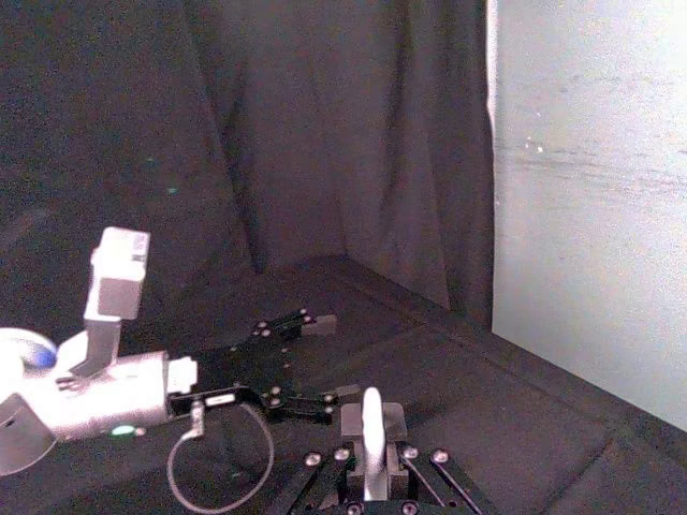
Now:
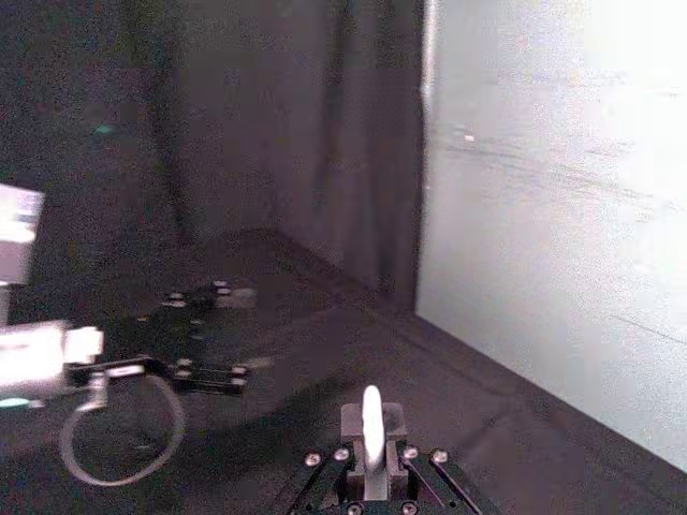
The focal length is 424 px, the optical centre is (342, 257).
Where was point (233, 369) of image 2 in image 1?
[323, 397]
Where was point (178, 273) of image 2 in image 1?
[256, 301]
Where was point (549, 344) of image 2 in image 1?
[646, 364]
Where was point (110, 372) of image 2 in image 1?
[206, 401]
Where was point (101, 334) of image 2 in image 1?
[196, 364]
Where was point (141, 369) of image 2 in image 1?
[233, 398]
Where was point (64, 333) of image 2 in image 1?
[165, 363]
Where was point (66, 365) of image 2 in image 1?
[168, 395]
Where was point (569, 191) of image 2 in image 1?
[659, 197]
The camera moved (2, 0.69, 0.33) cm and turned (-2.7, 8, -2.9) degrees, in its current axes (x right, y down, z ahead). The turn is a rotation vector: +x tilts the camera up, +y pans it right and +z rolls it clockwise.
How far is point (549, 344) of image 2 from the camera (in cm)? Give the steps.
Same point in image 1: (646, 364)
Lens distortion: small
Corrected for the turn = (646, 364) rotated by (2.7, -8, 2.9) degrees = (557, 348)
Disparity in x = 557 - 549 = 8 px, too small to triangulate
Depth by eye: about 77.8 cm
